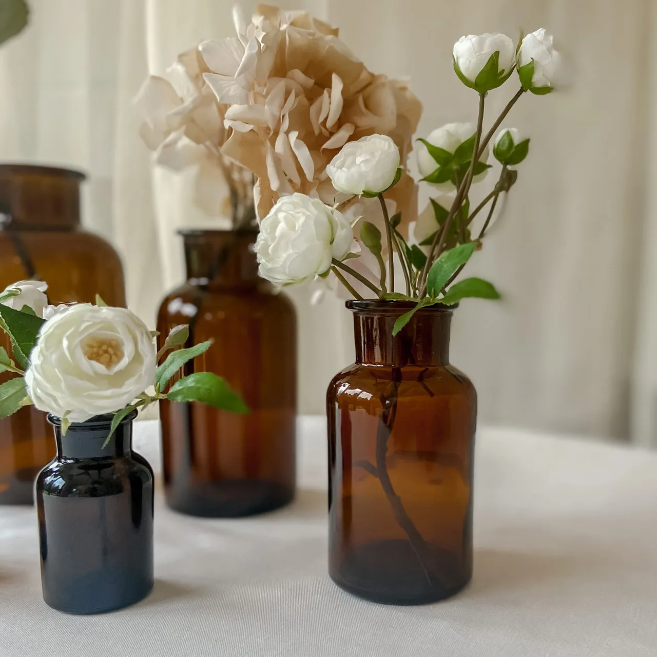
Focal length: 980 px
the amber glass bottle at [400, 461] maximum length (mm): 134
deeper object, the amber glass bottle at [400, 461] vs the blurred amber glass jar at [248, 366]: blurred amber glass jar
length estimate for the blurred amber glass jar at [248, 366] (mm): 161
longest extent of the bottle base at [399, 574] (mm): 63
